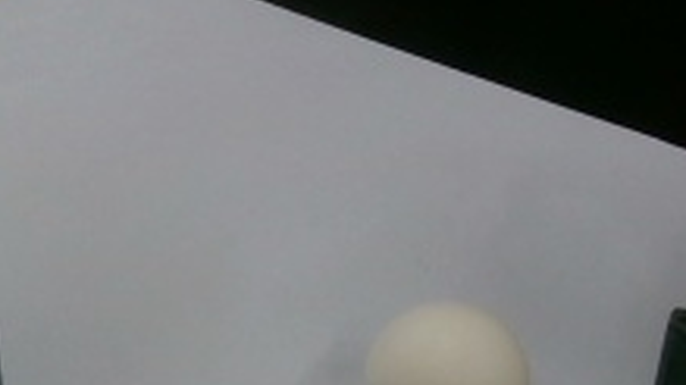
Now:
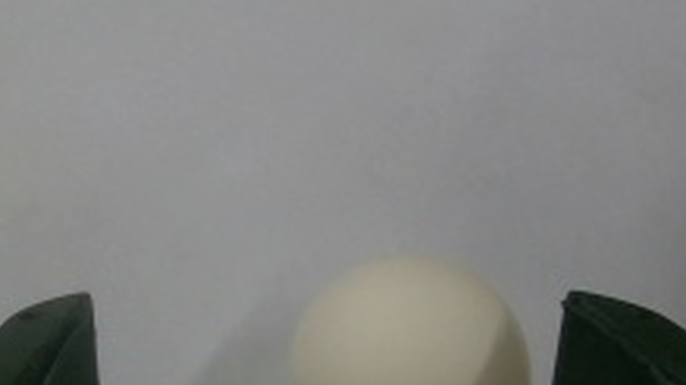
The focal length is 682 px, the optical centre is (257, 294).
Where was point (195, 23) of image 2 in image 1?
[285, 143]
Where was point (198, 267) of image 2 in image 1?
[293, 314]
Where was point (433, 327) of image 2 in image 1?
[469, 345]
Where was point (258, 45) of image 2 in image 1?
[333, 162]
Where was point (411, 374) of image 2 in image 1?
[454, 373]
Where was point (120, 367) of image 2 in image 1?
[240, 376]
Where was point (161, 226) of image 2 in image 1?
[265, 285]
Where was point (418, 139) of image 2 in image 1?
[454, 238]
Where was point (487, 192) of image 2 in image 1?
[505, 280]
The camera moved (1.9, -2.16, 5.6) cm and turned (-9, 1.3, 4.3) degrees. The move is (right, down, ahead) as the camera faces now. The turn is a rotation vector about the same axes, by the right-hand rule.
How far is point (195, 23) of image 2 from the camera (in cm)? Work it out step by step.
Same point in image 1: (285, 143)
Lens distortion: small
Corrected for the turn = (285, 143) rotated by (9, -1.3, -4.3) degrees = (254, 25)
Parallax in x = 254 - 195 = 59 px
Pixels from centre = 254 - 257 = -3 px
Depth = (focal length * move right - pixels from centre * move ahead) / parallax = (682 * 1.9 - (-3) * 5.6) / 59 = (1295.8 - (-16.8)) / 59 = 1312.6 / 59 = 22.2 cm
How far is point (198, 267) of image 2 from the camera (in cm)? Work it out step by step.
Same point in image 1: (293, 314)
Lens distortion: small
Corrected for the turn = (293, 314) rotated by (9, -1.3, -4.3) degrees = (275, 204)
Parallax in x = 275 - 198 = 77 px
Pixels from centre = 275 - 257 = 18 px
Depth = (focal length * move right - pixels from centre * move ahead) / parallax = (682 * 1.9 - 18 * 5.6) / 77 = (1295.8 - 100.8) / 77 = 1195 / 77 = 15.5 cm
